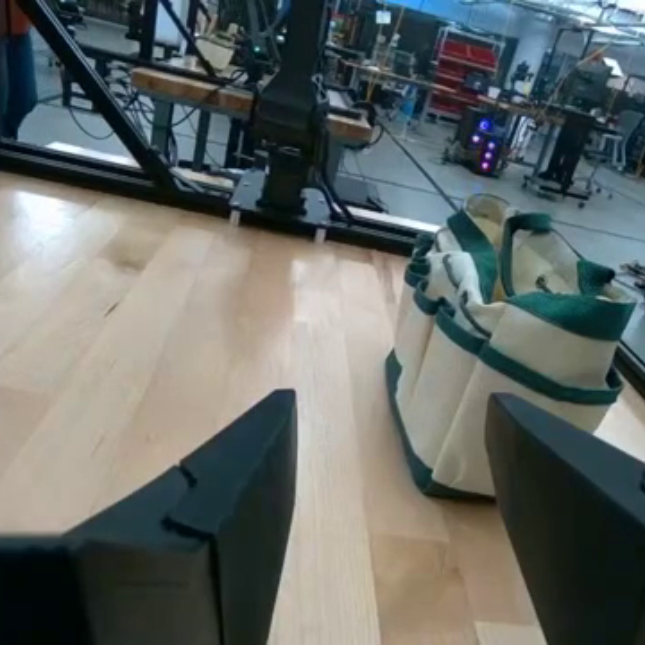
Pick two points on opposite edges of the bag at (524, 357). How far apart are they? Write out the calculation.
True size ≈ 13.9 cm
Endpoints: (396, 331), (619, 377)
Apparent size = √((619 - 396)² + (377 - 331)²) = 228 px
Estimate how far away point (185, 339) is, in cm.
43.5
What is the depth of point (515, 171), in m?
4.440
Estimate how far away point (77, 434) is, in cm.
31.9
